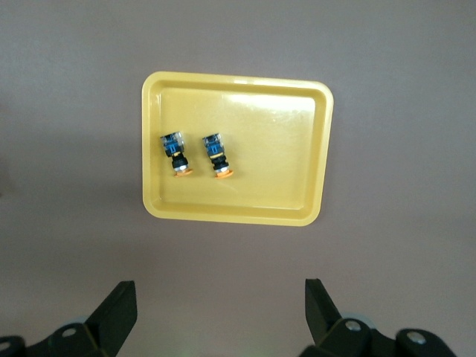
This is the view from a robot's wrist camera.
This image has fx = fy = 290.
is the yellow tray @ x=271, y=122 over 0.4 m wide No.
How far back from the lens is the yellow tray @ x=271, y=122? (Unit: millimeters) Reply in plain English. Looking through the camera, the yellow tray @ x=271, y=122 is about 530 mm away.
